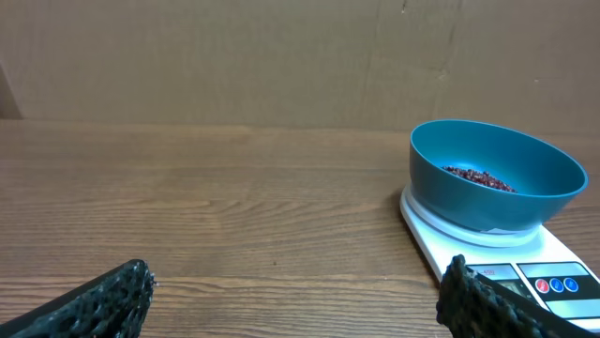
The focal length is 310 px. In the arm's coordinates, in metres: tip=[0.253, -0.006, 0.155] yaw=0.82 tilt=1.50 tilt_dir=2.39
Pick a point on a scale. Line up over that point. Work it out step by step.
Scale: at (523, 258)
Spot straight below the gripper: below the picture
Error right in the picture ≈ 0.231 m
Error up in the picture ≈ 0.151 m
Picture right, in the arm's axes = (cos(yaw), sin(yaw)) = (cos(0.82), sin(0.82)) = (0.682, 0.731)
Picture up, in the arm's axes = (-sin(yaw), cos(yaw)) = (-0.731, 0.682)
Move = error right · picture right + error up · picture up = 0.231 · (0.682, 0.731) + 0.151 · (-0.731, 0.682) = (0.047, 0.272) m
Target = tip + move = (0.253, -0.006) + (0.047, 0.272) = (0.300, 0.266) m
Distance to move = √(0.047² + 0.272²) = 0.276 m
Lined up to begin with (within 0.02 m)? 0.276 ≥ 0.02, so no
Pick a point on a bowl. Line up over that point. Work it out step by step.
Bowl: at (467, 145)
Spot straight below the gripper: below the picture
Error right in the picture ≈ 0.223 m
Error up in the picture ≈ 0.297 m
Picture right, in the arm's axes = (cos(yaw), sin(yaw)) = (cos(0.82), sin(0.82)) = (0.682, 0.731)
Picture up, in the arm's axes = (-sin(yaw), cos(yaw)) = (-0.731, 0.682)
Move = error right · picture right + error up · picture up = 0.223 · (0.682, 0.731) + 0.297 · (-0.731, 0.682) = (-0.065, 0.366) m
Target = tip + move = (0.253, -0.006) + (-0.065, 0.366) = (0.188, 0.360) m
Distance to move = √((-0.065)² + 0.366²) = 0.372 m
Lined up to begin with (within 0.02 m)? 0.372 ≥ 0.02, so no
